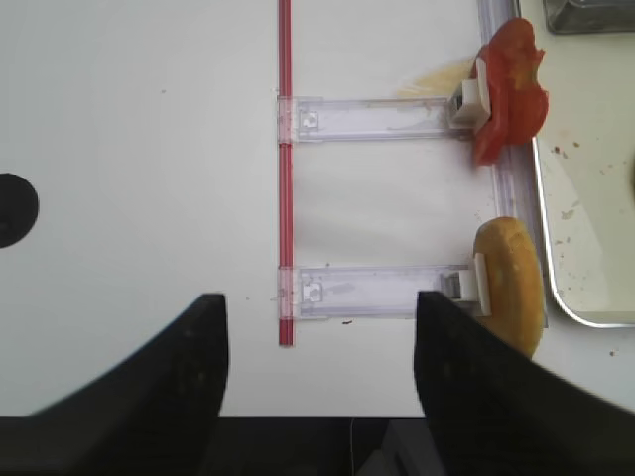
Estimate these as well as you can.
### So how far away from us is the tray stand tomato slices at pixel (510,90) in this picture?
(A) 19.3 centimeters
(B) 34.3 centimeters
B

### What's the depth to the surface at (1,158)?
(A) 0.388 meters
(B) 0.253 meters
A

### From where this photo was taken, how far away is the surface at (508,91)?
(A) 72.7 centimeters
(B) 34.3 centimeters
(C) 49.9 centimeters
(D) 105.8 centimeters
B

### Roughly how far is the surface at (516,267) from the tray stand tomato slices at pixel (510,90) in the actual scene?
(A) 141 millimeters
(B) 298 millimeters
A

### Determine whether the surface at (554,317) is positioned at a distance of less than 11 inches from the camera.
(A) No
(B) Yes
A

